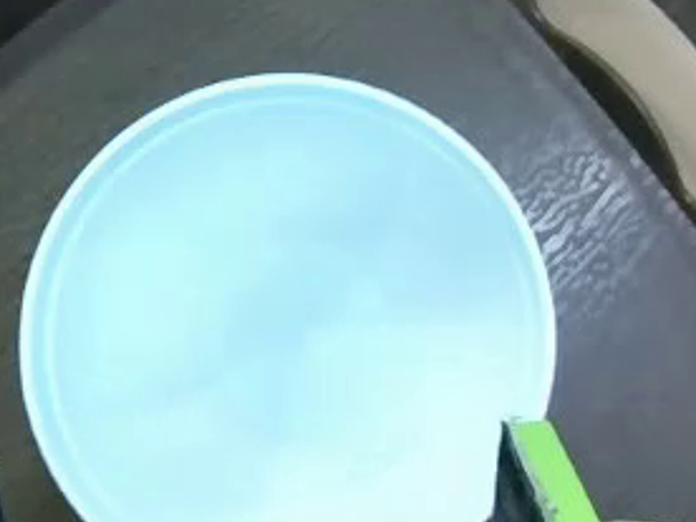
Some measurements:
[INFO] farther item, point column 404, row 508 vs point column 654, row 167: point column 654, row 167
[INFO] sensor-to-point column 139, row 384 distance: 19.4 centimeters
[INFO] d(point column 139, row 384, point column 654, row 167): 14.8 centimeters
